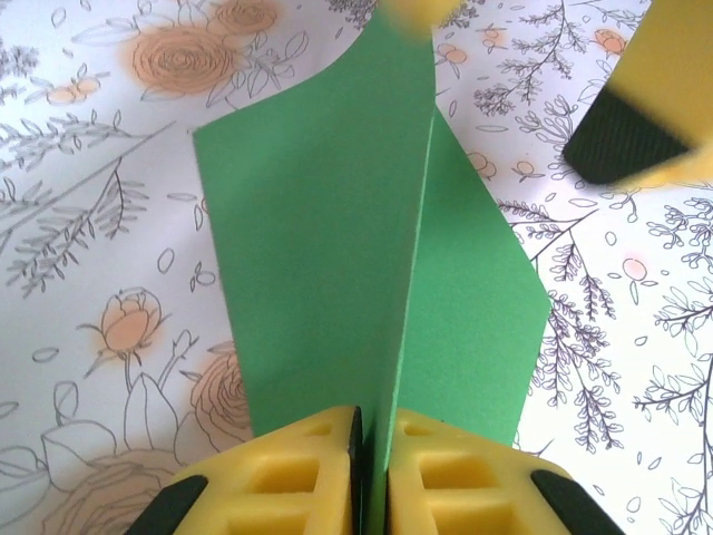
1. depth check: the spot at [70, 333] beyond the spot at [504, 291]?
no
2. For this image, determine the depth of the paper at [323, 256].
0.136 m
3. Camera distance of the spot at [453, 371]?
0.125 m
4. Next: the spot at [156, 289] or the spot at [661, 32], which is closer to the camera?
the spot at [661, 32]
